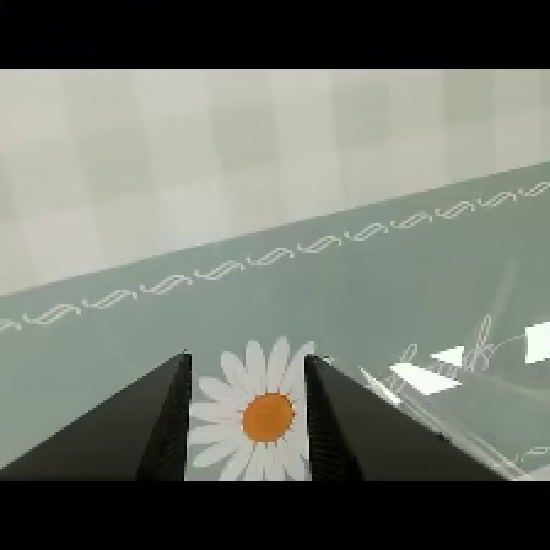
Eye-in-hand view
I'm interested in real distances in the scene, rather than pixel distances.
Straight-line distance, pixel <276, 354> to pixel <472, 271>: 158 millimeters.
Straight-line distance, pixel <290, 344> to pixel <315, 268>: 55 millimeters.
Straight-line distance, pixel <480, 146> to pixel <482, 87>: 38 millimeters.
Pixel <482, 87> is at a depth of 391 millimeters.
The distance between the lens and pixel <472, 271> is 429 millimeters.
